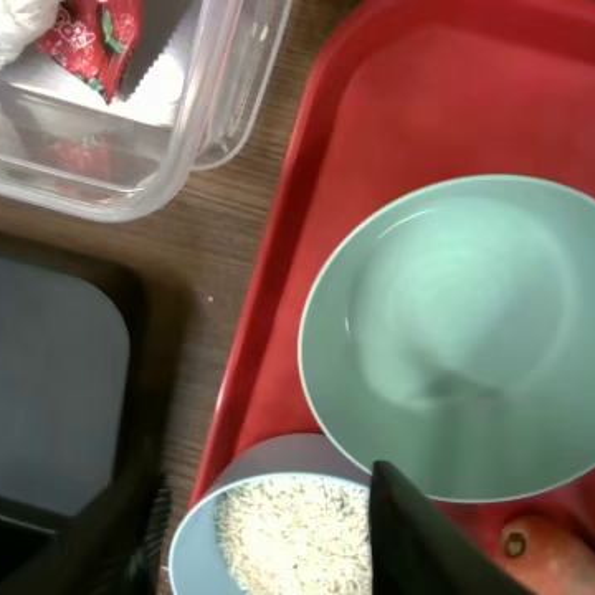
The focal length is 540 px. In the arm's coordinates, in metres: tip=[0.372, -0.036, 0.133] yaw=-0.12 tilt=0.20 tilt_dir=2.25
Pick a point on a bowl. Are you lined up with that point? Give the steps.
Bowl: pixel (488, 324)
Where the gripper would land: (306, 311)
Offset right in the image ≈ 0.073 m
Offset up in the image ≈ -0.017 m
Image right, in the arm's axes = (cos(yaw), sin(yaw)) = (cos(-0.12), sin(-0.12)) = (0.993, -0.120)
Image up, in the arm's axes = (-sin(yaw), cos(yaw)) = (0.120, 0.993)
Move = offset right × image right + offset up × image up = 0.073 × (0.993, -0.120) + (-0.017) × (0.120, 0.993) = (0.070, -0.026) m
New position = tip + move = (0.372, -0.036) + (0.070, -0.026) = (0.442, -0.062) m
Length of the move = √(0.070² + (-0.026)²) = 0.075 m
Lined up (within 0.02 m)? 0.075 ≥ 0.02, so no
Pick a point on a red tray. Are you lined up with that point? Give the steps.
Red tray: pixel (587, 96)
Where the gripper would land: (306, 311)
Offset right in the image ≈ 0.096 m
Offset up in the image ≈ 0.072 m
Image right, in the arm's axes = (cos(yaw), sin(yaw)) = (cos(-0.12), sin(-0.12)) = (0.993, -0.120)
Image up, in the arm's axes = (-sin(yaw), cos(yaw)) = (0.120, 0.993)
Move = offset right × image right + offset up × image up = 0.096 × (0.993, -0.120) + 0.072 × (0.120, 0.993) = (0.104, 0.060) m
New position = tip + move = (0.372, -0.036) + (0.104, 0.060) = (0.476, 0.024) m
Length of the move = √(0.104² + 0.060²) = 0.120 m
Lined up (within 0.02 m)? 0.120 ≥ 0.02, so no
